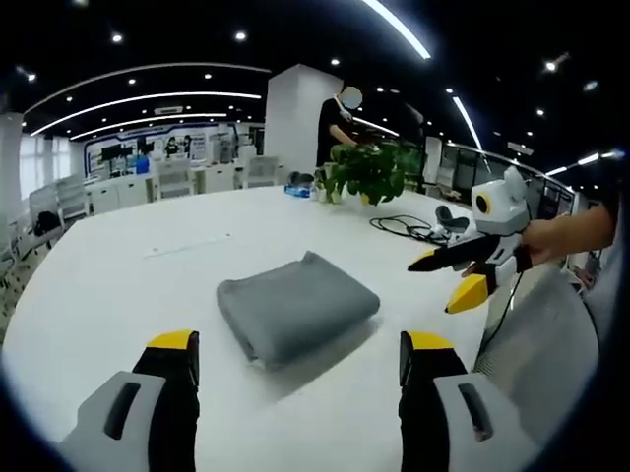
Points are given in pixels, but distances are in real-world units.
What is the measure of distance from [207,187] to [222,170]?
1.000 ft

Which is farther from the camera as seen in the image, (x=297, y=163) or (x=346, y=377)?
(x=297, y=163)

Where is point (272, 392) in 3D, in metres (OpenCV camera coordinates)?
(-0.039, 0.161, 0.174)

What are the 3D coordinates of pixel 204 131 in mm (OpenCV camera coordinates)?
(-3106, -3208, 5008)

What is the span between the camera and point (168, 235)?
49.5cm

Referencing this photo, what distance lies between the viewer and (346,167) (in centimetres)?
73.4

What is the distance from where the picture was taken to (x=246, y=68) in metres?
2.95

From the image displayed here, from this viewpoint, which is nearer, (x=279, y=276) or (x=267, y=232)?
(x=279, y=276)

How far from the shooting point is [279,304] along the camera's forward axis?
0.822 ft

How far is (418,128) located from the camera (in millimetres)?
1634

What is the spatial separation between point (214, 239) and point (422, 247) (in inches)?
23.31

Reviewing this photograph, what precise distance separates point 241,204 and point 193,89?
489.4cm

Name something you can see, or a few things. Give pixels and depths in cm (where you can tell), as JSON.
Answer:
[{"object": "potted plant", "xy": [369, 172], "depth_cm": 71.0}, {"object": "black cable", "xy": [404, 228]}, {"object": "white table", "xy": [118, 285]}, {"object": "towel", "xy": [295, 317], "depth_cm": 22.9}]

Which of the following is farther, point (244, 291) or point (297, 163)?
point (297, 163)

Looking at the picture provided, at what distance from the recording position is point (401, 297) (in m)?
0.34

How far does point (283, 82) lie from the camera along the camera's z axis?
312.1 cm

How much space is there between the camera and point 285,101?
10.449 feet

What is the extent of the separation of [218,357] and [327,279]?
188 mm
